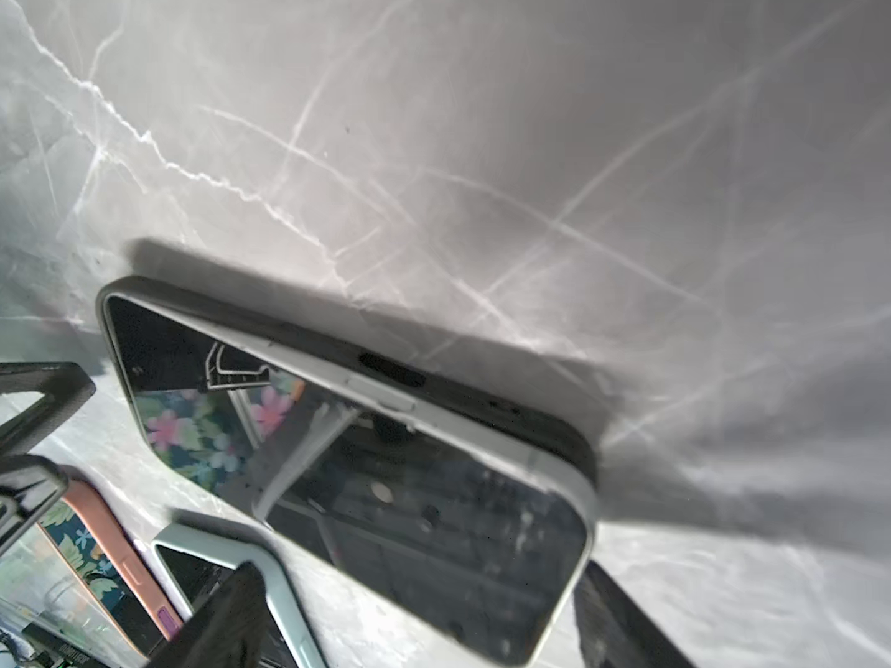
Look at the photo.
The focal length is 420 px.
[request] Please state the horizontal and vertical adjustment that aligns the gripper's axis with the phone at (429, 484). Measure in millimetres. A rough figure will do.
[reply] right: 6mm / up: 14mm
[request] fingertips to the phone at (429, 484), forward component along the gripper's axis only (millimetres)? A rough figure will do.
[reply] 14mm
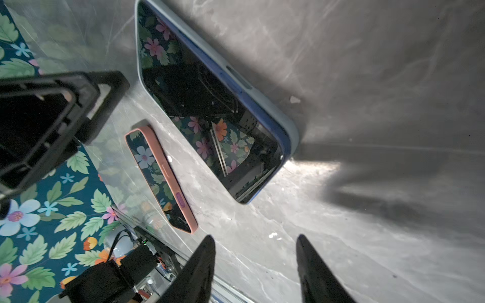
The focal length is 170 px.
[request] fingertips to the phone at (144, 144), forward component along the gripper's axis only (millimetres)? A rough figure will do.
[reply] 134mm
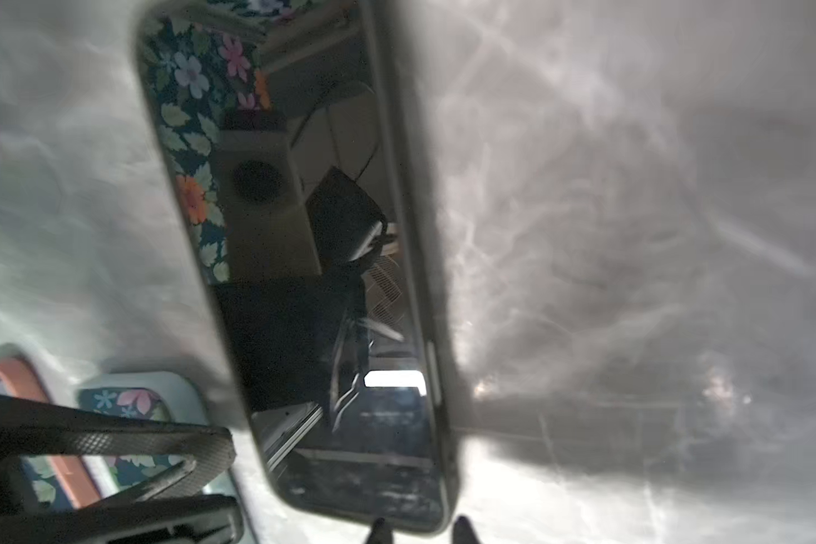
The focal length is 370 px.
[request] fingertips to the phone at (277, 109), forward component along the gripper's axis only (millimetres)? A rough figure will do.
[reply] 52mm
